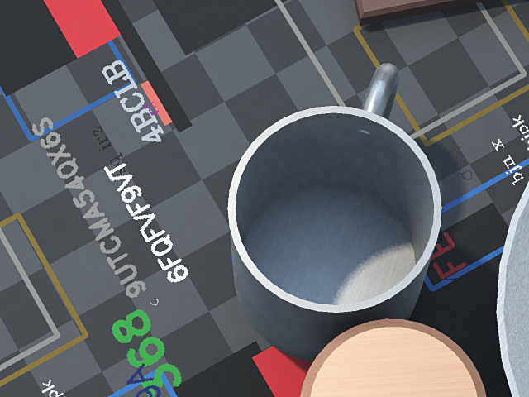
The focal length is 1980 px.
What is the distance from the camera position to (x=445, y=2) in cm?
91.9

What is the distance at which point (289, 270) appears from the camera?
89.5 centimetres

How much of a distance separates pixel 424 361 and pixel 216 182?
17.3 cm

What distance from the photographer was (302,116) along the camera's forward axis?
0.802 metres

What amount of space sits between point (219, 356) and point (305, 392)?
119 mm

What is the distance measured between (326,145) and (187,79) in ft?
0.338

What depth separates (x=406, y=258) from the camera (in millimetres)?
896

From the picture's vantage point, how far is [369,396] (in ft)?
2.534

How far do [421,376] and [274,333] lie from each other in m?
0.104

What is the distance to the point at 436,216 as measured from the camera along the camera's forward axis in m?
0.791

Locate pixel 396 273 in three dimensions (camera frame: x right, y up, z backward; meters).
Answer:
(0.059, -0.034, -0.894)

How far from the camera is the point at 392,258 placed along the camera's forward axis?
896mm

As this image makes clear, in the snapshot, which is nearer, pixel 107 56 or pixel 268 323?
pixel 268 323

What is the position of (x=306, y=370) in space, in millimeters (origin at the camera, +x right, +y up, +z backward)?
(19, -77, -887)

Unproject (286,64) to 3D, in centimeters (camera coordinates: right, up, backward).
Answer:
(1.0, 6.2, -92.4)

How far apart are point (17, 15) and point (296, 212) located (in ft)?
0.532

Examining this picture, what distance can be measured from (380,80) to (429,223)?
63 millimetres

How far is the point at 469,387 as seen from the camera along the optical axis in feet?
2.537

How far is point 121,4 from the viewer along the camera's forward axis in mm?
932

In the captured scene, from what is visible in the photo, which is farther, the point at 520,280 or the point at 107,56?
the point at 107,56
